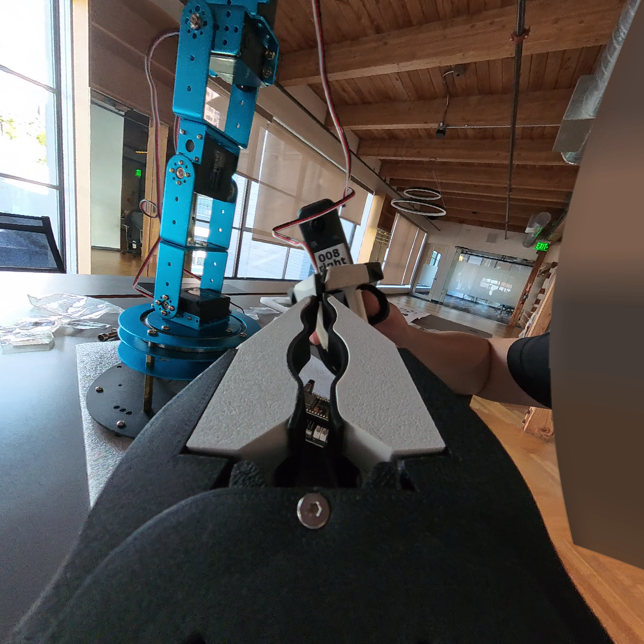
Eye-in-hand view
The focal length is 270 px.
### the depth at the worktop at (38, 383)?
24.4 cm

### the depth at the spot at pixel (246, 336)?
24.5 cm

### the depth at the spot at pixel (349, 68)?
306.1 cm

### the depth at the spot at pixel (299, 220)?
28.3 cm

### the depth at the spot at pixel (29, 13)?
213.5 cm

